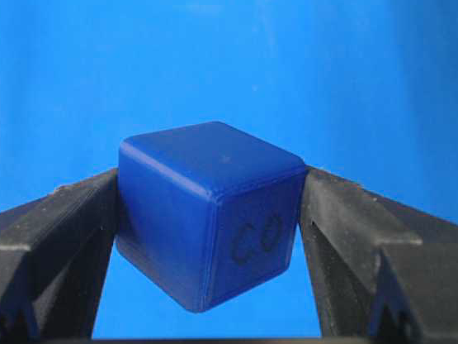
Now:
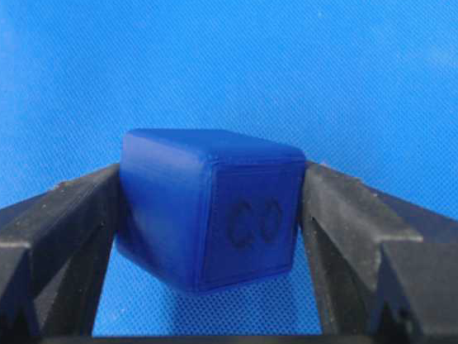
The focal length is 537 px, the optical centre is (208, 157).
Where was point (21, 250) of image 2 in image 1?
on the gripper
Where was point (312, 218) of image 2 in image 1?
on the gripper
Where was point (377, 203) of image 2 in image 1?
on the gripper
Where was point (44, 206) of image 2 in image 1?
on the gripper
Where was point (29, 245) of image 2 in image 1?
on the gripper
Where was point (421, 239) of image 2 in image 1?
on the gripper
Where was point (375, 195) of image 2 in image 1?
on the gripper
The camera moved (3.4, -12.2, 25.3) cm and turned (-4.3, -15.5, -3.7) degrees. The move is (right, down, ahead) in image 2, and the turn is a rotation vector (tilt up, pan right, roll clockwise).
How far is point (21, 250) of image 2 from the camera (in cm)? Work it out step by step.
In image 1: it moves with the camera, so can't triangulate
Estimated depth ~ 8.9 cm
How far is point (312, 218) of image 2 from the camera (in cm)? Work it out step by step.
In image 1: it moves with the camera, so can't triangulate
Estimated depth ~ 13.4 cm
